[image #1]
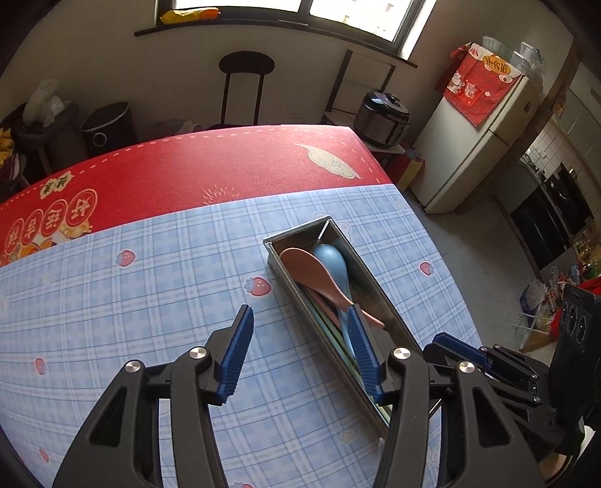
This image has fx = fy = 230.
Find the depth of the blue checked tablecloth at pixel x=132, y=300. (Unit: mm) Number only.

214

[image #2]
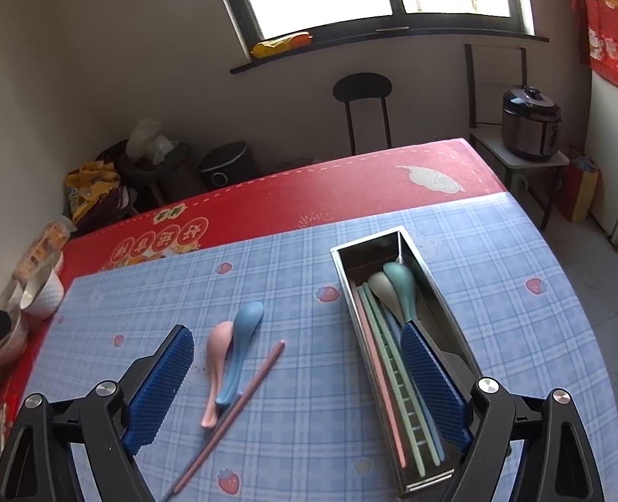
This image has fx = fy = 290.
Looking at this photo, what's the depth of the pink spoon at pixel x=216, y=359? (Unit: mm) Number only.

311

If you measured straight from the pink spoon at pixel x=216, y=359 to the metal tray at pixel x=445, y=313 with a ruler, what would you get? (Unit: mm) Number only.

256

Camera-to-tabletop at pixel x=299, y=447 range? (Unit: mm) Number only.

230

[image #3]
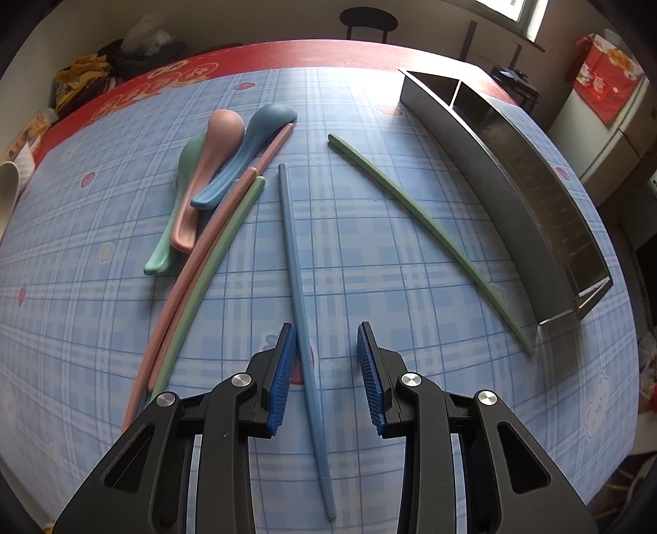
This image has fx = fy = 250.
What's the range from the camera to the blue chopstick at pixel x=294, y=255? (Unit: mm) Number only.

144

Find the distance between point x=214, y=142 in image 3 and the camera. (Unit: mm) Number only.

160

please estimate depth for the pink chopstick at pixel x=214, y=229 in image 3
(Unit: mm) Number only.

138

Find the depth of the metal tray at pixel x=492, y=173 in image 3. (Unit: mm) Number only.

145

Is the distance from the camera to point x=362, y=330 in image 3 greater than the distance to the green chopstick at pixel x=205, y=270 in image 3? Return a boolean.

false

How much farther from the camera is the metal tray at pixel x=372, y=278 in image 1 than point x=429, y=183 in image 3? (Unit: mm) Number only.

82

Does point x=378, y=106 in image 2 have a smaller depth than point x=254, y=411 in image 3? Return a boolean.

false

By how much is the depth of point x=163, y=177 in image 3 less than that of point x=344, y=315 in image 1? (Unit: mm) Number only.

74

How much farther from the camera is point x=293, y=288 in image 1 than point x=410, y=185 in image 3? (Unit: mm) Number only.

59

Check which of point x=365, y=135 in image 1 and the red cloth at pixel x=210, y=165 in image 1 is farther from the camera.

point x=365, y=135 in image 1

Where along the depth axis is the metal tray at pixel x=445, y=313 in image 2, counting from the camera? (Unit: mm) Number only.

250

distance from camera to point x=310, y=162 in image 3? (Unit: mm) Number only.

178

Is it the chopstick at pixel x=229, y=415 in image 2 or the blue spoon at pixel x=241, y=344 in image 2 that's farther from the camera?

blue spoon

